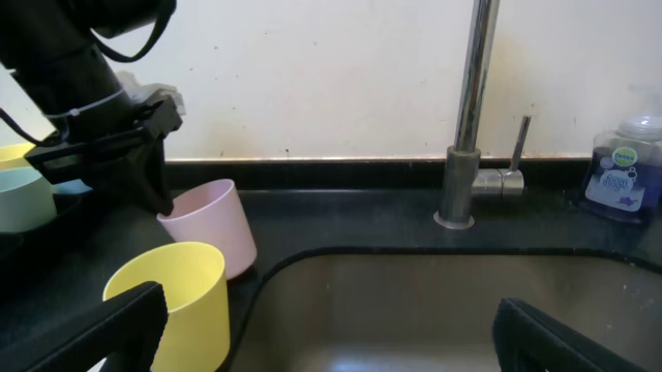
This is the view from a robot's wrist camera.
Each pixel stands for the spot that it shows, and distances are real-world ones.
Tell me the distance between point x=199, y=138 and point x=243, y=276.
approx. 27.0 centimeters
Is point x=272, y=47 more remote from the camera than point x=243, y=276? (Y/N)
Y
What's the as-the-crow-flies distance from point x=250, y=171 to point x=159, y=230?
approx. 15.5 centimeters
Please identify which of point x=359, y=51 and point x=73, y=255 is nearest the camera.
point x=73, y=255
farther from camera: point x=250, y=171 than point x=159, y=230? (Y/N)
Y
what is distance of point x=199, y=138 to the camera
approx. 52.5 centimeters
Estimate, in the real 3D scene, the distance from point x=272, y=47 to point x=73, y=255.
approx. 35.9 centimeters
